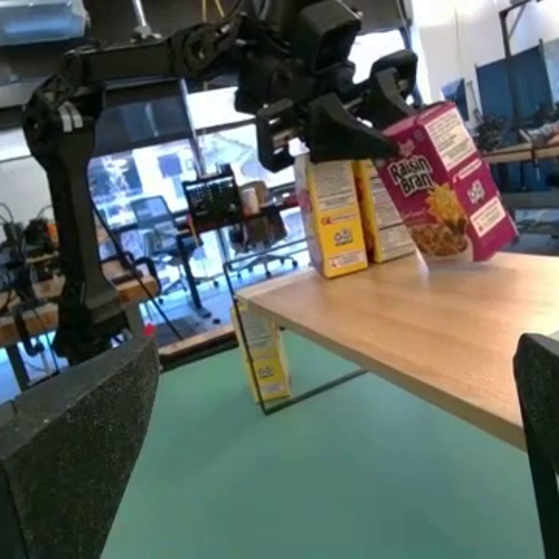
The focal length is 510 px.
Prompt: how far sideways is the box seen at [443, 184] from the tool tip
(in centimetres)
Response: right by 9.7 cm

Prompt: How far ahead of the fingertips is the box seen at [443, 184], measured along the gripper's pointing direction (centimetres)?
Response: 29.2 cm

